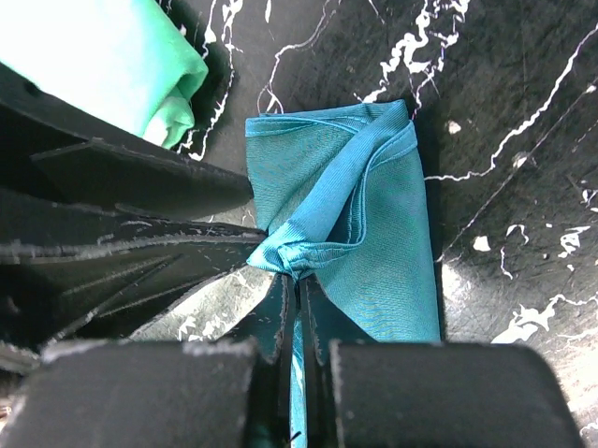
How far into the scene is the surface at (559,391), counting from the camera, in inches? Maybe 1.3 in.
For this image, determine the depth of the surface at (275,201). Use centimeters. It's about 17.4 cm away.
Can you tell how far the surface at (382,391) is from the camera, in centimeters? It's 3.1 cm away.
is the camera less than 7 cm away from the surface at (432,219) nope
